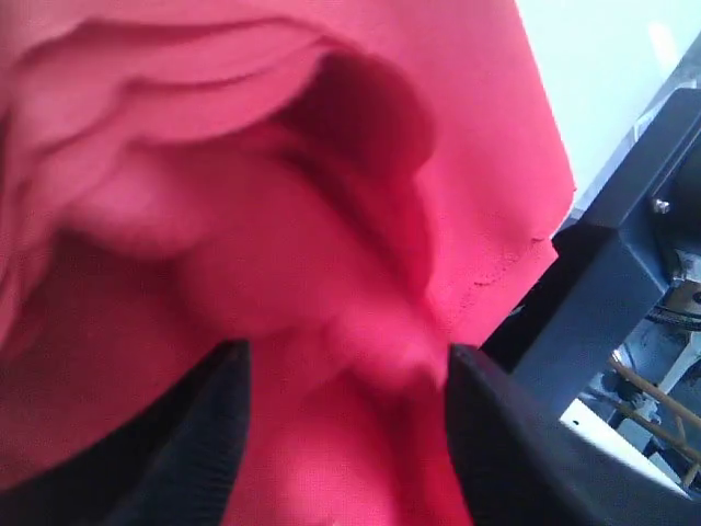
point column 540, row 357 to point column 204, row 477 dist (meters): 0.344
point column 586, row 288 to point column 535, row 426 dist (meters): 0.291
point column 590, row 235 to point column 667, row 256 dist (meters): 0.062
nearest to cam (point column 590, row 235|point column 204, row 477): point column 204, row 477
point column 518, row 469 camera depth (meters): 0.078
camera-to-point column 540, row 357 distance (meters): 0.388
point column 535, row 426 depth from viewpoint (meters): 0.083
point column 667, row 256 depth from viewpoint (meters): 0.344
